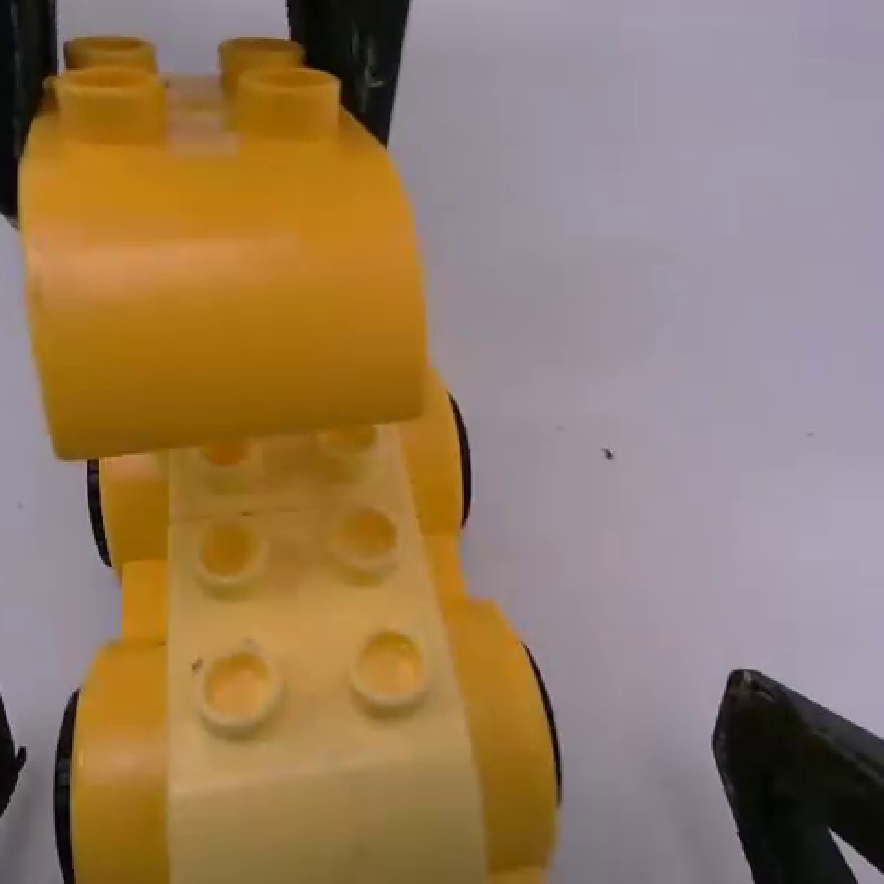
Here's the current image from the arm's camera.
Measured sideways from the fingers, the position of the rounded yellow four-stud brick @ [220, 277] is 12 mm to the left.
